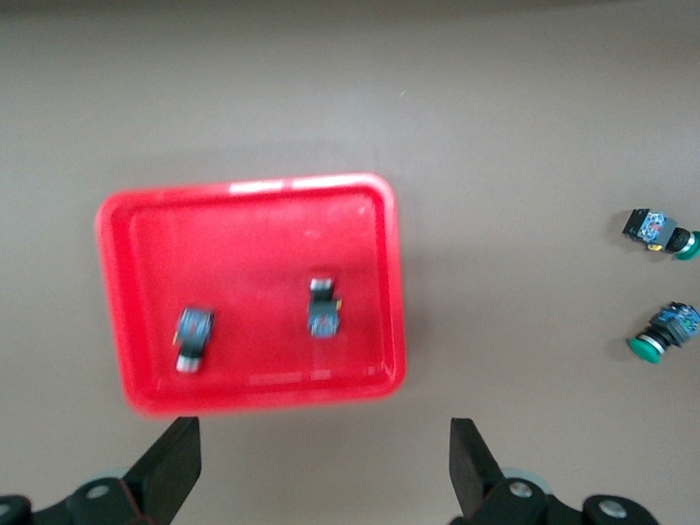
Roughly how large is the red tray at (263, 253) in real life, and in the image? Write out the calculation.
Actual size ≈ 33.6 cm
Edges: (108, 307), (401, 283)
Size in pixels = √((401 - 108)² + (307 - 283)²) = 294 px
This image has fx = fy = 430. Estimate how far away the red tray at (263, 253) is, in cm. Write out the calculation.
Distance from the camera = focal length · actual size / size in pixels = 430 · 33.6 / 294 = 49.1 cm
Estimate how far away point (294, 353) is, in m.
0.525
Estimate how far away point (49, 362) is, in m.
0.516
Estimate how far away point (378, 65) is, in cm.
48.0
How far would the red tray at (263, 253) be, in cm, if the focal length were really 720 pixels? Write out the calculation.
Distance from the camera = focal length · actual size / size in pixels = 720 · 33.6 / 294 = 82.3 cm
